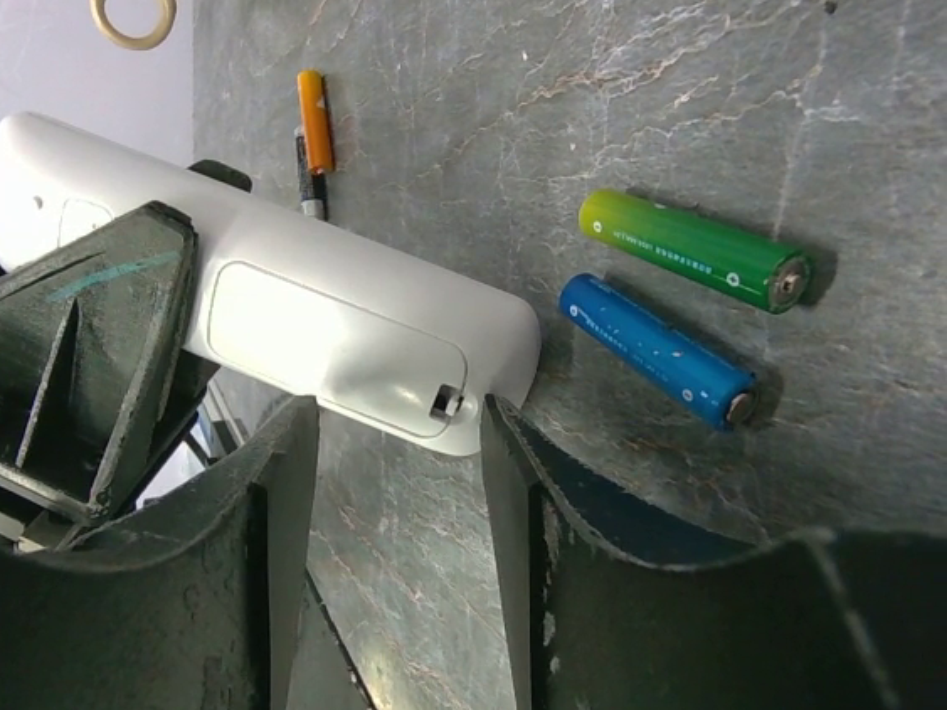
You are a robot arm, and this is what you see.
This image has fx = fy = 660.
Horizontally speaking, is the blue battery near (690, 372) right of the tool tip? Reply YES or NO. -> YES
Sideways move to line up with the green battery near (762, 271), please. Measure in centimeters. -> Right 5.4 centimetres
